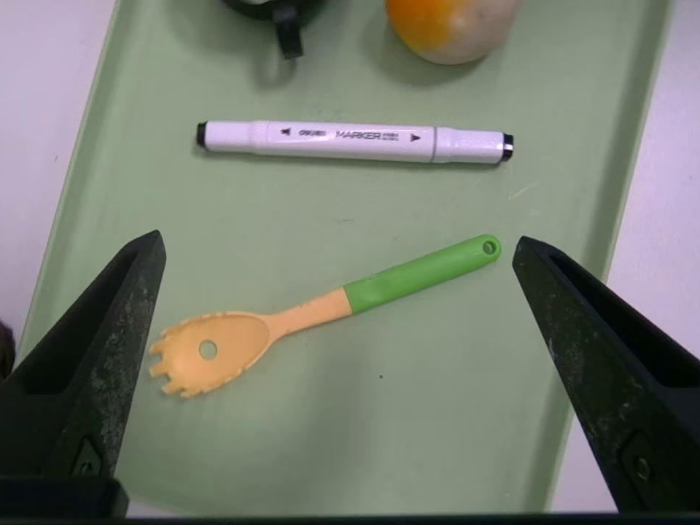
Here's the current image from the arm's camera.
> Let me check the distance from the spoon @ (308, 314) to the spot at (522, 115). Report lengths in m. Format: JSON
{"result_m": 0.144}
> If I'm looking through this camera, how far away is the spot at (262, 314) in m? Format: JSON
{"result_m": 0.224}
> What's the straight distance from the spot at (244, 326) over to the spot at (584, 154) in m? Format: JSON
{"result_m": 0.185}
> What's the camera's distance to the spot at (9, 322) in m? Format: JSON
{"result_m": 0.240}
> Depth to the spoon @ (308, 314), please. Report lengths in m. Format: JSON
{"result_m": 0.223}
